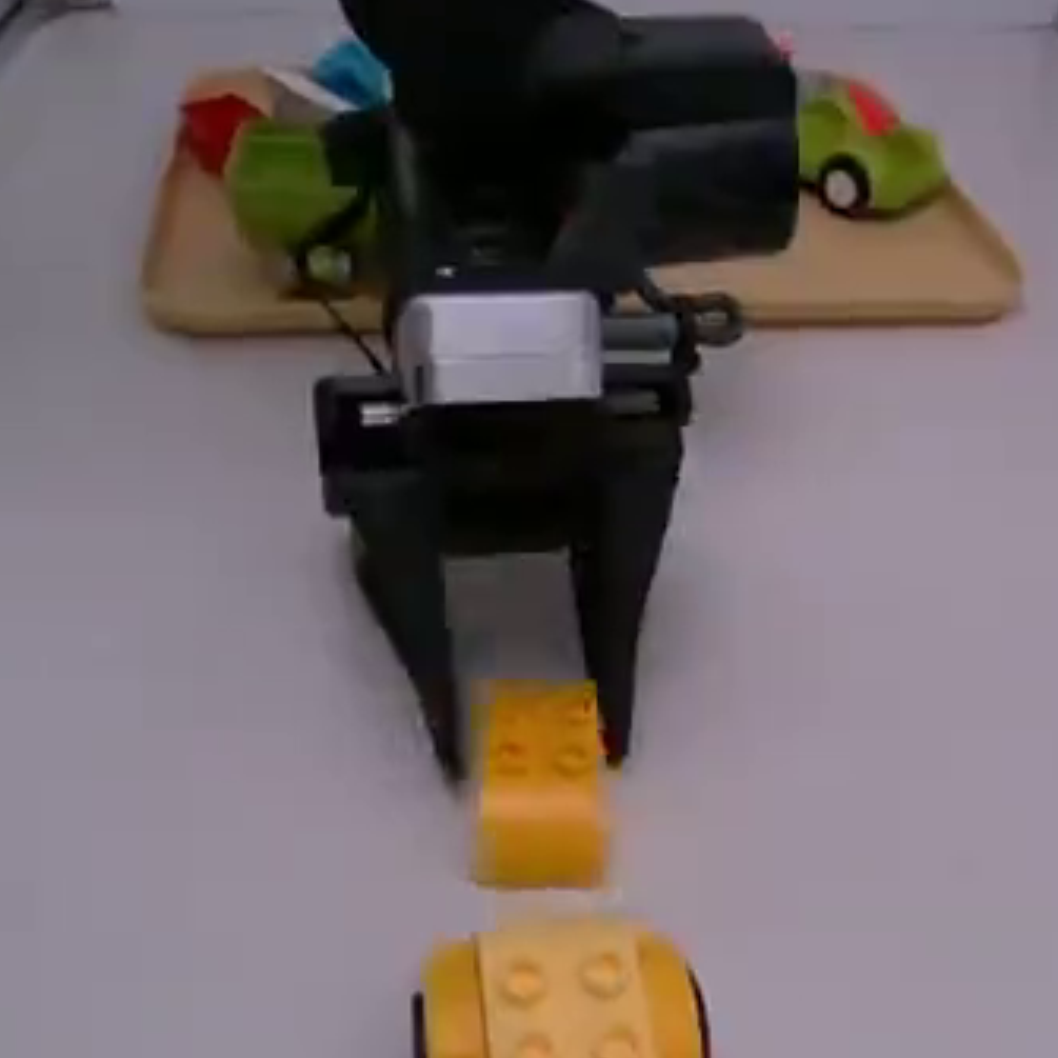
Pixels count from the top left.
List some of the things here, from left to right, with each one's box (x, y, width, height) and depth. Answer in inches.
1. wooden tray: [142, 73, 878, 262]; 22.2 in
2. red toy block: [180, 92, 85, 85]; 23.2 in
3. green toy car: [224, 120, 152, 164]; 19.2 in
4. green toy car: [799, 79, 148, 136]; 22.8 in

